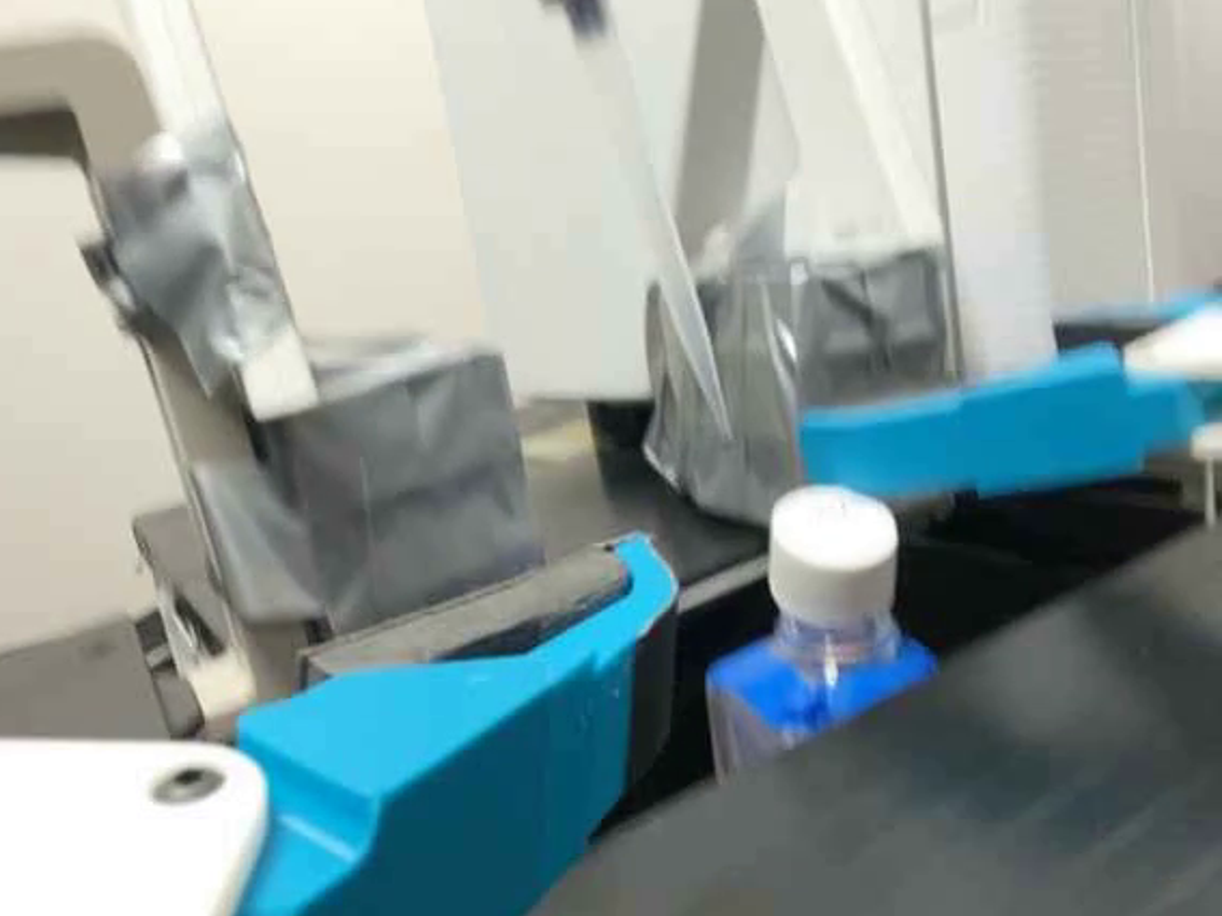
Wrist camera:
Q: what depth is the white cap located at column 835, row 554 at
A: I'd estimate 28.6 centimetres.
Q: For my lab report, what is the width of the white cap located at column 835, row 554?
A: 3.8 centimetres
Q: Find the distance between the small bottle located at column 822, row 643 and the camera.
A: Roughly 30.6 centimetres.
Q: In three-dimensional space, how far apart are the white cap located at column 835, row 554 and the small bottle located at column 822, row 643?
A: I get 3.7 centimetres.
